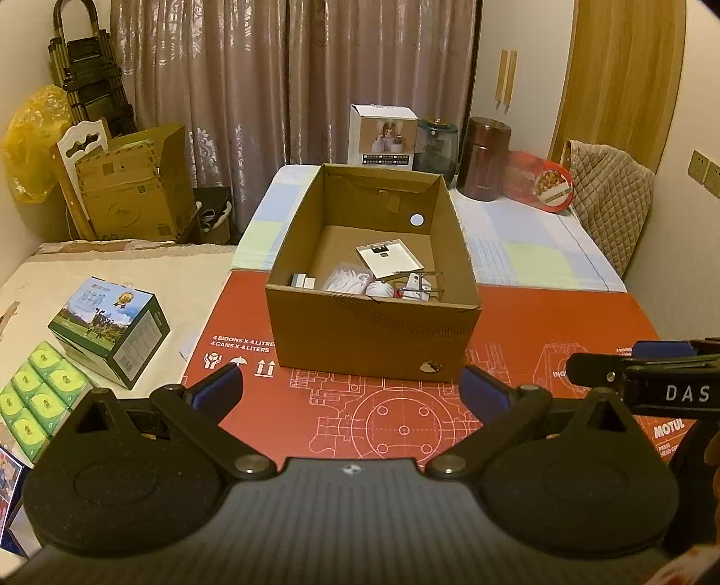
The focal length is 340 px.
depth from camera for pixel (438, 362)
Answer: 362 mm
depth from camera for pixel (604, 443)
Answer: 54 mm
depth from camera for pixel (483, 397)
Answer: 111 mm
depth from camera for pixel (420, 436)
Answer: 335 mm
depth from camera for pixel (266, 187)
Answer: 1773 mm
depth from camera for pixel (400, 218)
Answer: 615 mm
